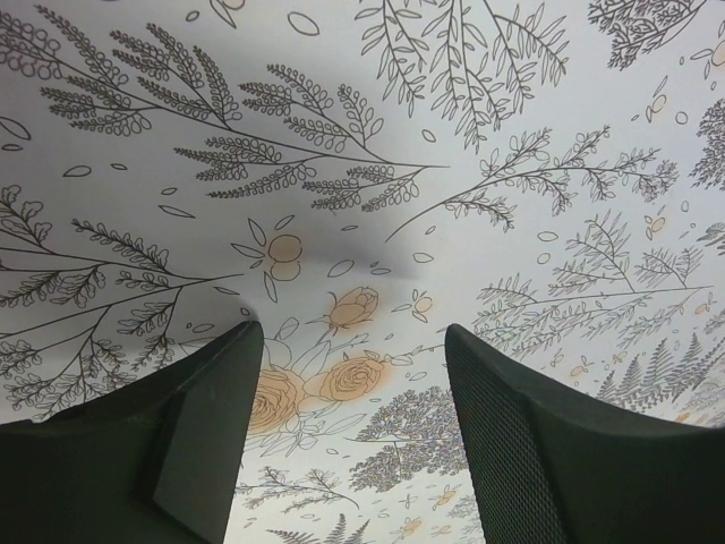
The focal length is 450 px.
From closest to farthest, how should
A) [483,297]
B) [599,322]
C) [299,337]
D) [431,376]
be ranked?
[299,337] < [483,297] < [431,376] < [599,322]

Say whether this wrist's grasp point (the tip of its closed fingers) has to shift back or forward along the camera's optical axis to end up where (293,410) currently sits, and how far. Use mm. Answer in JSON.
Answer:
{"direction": "forward", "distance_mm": 36}

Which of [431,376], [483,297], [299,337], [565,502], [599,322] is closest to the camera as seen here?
[565,502]

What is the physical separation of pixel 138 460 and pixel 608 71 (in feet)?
0.54

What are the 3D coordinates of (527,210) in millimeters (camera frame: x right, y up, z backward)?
(64, 24, -163)

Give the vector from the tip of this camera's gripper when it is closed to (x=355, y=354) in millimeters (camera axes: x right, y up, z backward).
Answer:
(2, -13, -28)

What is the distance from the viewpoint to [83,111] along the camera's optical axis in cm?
9.7

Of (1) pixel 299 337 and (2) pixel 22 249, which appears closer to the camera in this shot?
(2) pixel 22 249

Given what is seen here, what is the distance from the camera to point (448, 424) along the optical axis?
0.24m

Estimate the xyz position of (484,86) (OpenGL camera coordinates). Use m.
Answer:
(0.038, 0.055, -0.127)

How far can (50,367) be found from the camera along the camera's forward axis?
5.19 inches

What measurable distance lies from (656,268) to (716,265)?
52 millimetres

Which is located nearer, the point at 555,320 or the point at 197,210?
the point at 197,210

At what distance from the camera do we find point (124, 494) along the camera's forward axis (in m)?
0.06

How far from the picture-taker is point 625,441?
48mm

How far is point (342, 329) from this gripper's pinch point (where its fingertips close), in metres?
0.02

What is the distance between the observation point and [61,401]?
140 mm

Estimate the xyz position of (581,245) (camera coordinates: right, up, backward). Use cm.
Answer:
(9.7, 1.3, -18.7)

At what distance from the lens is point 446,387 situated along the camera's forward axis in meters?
0.21

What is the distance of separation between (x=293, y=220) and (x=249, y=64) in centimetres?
4.4

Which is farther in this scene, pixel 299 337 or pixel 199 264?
pixel 299 337

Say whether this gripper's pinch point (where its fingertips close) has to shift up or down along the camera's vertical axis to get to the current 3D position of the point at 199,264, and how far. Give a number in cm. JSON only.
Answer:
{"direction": "up", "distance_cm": 2.1}

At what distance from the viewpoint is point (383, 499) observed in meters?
0.27

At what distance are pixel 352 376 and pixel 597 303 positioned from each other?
0.425 feet

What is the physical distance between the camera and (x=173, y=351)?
0.14 metres

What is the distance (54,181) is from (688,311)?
0.32 metres

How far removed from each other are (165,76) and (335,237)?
6.4cm
